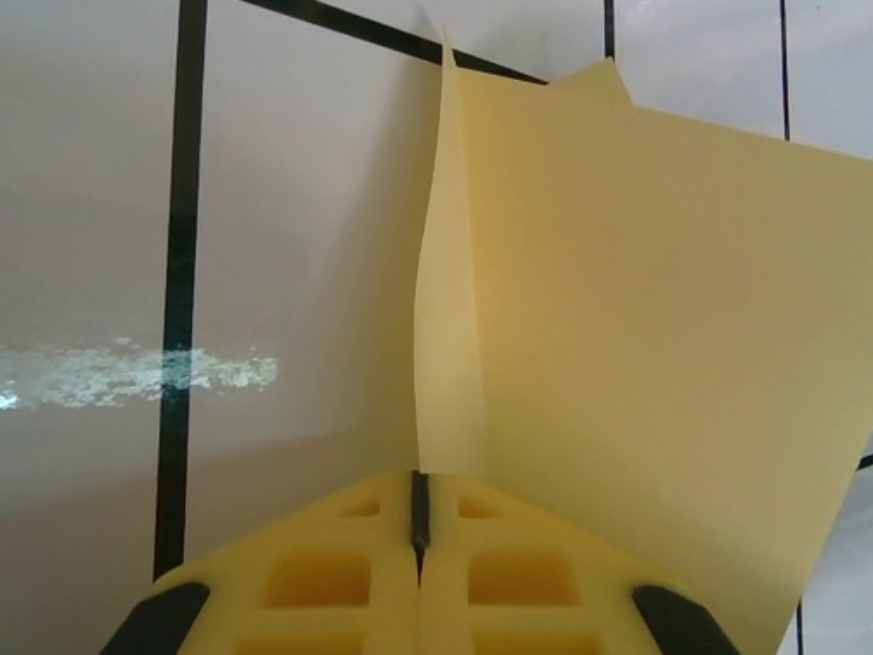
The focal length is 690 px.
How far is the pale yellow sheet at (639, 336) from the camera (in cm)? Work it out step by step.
Physical size ≈ 7.6 cm
Endpoints: (423, 249), (869, 430)
Apparent size = sqrt((869 - 423)^2 + (430 - 249)^2) = 481 px
Distance from the camera = focal length * physical size / apparent size = 690 * 7.6 / 481 = 10.9 cm
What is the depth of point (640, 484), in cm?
10.9
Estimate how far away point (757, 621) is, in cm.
10.2
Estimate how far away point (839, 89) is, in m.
0.26
